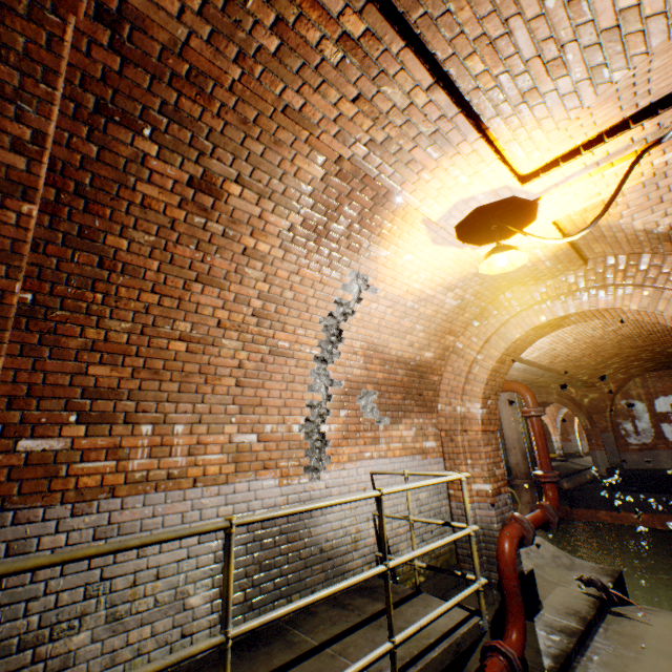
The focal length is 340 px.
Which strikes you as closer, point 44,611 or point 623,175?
point 44,611

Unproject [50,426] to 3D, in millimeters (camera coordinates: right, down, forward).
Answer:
(-2075, 661, 2445)

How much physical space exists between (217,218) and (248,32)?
4.31ft

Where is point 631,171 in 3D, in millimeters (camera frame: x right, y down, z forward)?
(2407, -1338, 2736)

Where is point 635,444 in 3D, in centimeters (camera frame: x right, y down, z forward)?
(1344, 487, 1506)

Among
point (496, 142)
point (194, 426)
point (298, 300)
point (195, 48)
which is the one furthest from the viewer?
point (298, 300)

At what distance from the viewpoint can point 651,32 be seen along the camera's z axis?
1674 mm

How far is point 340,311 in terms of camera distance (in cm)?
410

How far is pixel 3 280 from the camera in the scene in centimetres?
211

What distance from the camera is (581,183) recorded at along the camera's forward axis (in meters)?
3.07

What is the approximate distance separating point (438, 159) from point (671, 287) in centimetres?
351

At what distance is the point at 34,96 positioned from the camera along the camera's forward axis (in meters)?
1.79

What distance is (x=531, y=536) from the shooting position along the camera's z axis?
4.10m

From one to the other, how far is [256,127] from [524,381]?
1685cm

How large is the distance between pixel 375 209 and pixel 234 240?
4.59 ft

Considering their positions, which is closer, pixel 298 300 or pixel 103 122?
pixel 103 122

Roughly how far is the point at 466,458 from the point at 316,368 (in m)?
3.24

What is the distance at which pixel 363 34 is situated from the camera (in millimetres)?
1860

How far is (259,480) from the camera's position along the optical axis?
3.45 metres

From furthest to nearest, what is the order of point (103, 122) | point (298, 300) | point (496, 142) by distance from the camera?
point (298, 300), point (496, 142), point (103, 122)

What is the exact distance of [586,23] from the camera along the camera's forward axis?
174cm

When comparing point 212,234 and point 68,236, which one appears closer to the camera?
point 68,236

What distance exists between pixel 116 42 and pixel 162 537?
2643mm
